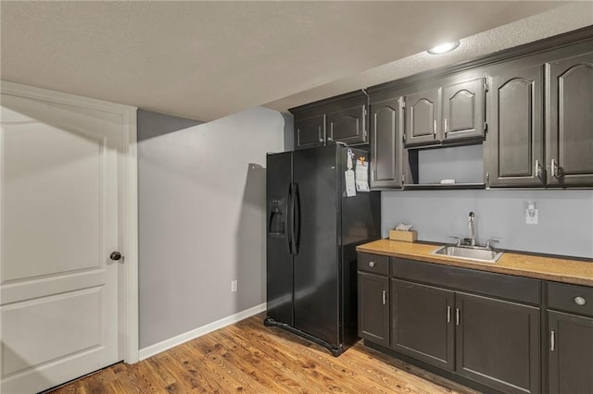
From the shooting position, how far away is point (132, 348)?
2.41m

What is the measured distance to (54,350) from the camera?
209 centimetres

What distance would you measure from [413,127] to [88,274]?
2894mm

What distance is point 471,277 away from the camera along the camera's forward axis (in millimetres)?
2043

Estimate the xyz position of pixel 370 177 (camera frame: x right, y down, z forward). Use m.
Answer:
(0.72, -0.19, 2.87)

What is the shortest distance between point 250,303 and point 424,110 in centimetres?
268

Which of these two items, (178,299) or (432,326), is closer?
(432,326)

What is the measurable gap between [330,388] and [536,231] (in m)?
1.97

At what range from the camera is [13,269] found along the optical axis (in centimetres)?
193

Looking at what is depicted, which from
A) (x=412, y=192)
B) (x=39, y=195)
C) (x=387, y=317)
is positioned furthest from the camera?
(x=412, y=192)

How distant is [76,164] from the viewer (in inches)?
85.5

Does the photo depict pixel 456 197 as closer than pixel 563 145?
No

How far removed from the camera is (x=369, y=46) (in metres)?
1.47

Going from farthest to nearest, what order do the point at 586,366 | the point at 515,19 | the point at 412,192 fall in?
the point at 412,192 → the point at 586,366 → the point at 515,19

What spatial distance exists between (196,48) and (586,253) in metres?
2.86

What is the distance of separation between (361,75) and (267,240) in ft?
6.05

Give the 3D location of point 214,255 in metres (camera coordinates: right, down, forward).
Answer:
(-0.84, 0.60, 3.01)

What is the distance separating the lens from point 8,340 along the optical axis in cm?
192

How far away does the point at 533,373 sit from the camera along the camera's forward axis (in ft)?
5.96

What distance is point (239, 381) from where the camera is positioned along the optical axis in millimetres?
2209

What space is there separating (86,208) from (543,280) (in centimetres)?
314

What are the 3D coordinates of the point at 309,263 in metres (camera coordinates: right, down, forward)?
(0.12, 0.62, 2.75)

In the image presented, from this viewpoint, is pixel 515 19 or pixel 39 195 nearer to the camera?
pixel 515 19
